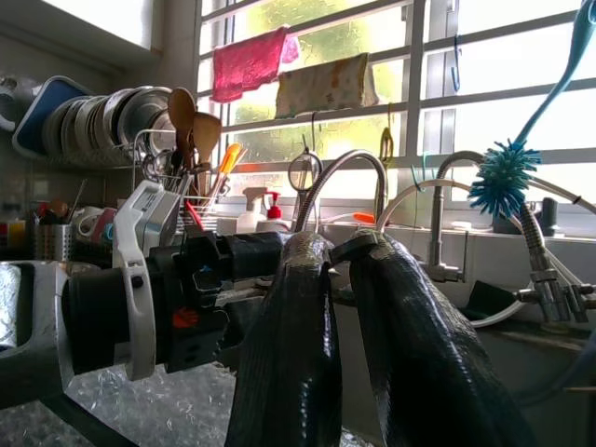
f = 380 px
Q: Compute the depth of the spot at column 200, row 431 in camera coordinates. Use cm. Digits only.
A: 18.7
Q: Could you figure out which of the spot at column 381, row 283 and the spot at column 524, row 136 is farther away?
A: spot at column 524, row 136
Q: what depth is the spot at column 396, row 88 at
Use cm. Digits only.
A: 72.3
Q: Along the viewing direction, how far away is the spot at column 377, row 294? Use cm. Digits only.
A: 7.3
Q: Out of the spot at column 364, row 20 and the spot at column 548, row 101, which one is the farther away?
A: spot at column 364, row 20
